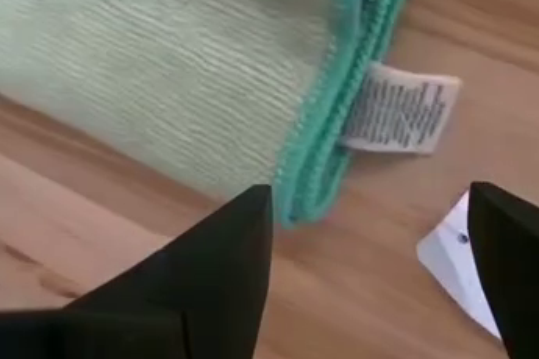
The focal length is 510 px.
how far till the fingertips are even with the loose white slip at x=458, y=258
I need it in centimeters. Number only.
2.6
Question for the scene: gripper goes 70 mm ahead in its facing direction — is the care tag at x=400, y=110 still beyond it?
no
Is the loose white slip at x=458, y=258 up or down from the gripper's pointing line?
down
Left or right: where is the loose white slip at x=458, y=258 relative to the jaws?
right
